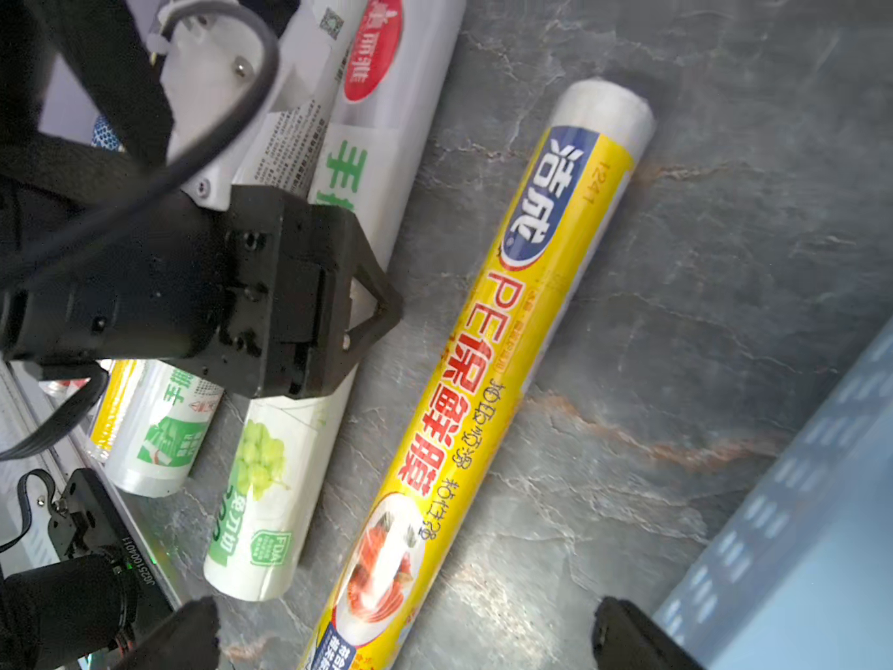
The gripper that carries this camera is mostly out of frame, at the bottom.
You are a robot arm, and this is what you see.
- the stray yellow plastic wrap roll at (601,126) alignment move from the gripper axis: Right 73 mm, up 95 mm
- the stray yellow plastic wrap roll offset from the fingertips along pointing direction: 123 mm
